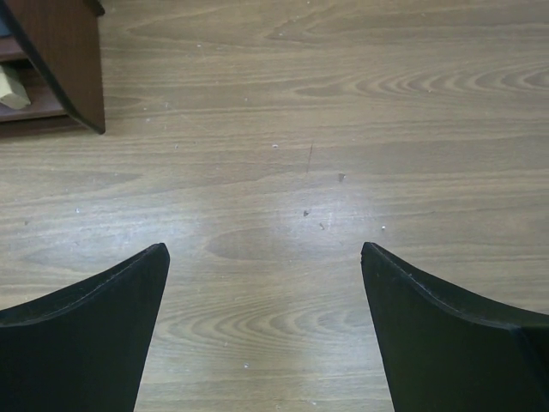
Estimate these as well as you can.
What's the depth to the organizer located at (52, 61)?
242 mm
Distance of the spot at (131, 258) from the lens?
125 mm
Checking: how far is the spot at (479, 287) from my camera right now?
297 mm
From the camera, how far is the spot at (140, 396)?
277 mm
How far does the camera sit from the spot at (16, 244)?
293 mm
Between the organizer located at (52, 61) and the spot at (479, 287), what's the distance?
392 mm
